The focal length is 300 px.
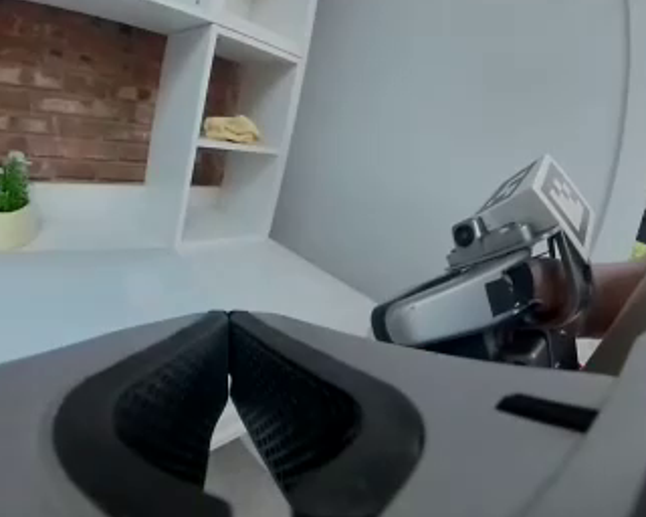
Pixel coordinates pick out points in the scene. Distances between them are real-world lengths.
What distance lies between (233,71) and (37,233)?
2.417 ft

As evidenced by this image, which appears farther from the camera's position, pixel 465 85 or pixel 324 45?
pixel 324 45

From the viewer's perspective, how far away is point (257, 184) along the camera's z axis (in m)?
0.833

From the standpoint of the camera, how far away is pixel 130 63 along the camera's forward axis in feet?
1.873

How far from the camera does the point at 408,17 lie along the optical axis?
0.800 metres

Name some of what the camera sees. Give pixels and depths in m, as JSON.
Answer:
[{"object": "potted plant", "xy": [1, 194], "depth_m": 0.325}]

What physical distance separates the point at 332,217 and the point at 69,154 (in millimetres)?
881

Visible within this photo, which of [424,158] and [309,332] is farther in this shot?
[424,158]

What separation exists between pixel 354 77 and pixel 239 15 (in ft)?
1.483

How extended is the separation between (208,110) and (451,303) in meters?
0.905

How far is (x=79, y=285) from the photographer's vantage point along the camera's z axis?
1.365 ft

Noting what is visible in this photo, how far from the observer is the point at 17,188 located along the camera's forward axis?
1.178 ft

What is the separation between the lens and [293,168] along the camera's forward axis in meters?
1.173

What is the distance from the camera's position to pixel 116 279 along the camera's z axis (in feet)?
1.551

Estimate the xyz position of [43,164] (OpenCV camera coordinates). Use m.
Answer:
(-0.690, -0.196, 0.526)

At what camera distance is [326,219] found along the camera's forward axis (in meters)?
1.140

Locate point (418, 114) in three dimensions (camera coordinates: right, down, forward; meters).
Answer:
(0.312, -0.416, 0.877)

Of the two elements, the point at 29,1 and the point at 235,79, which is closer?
the point at 29,1
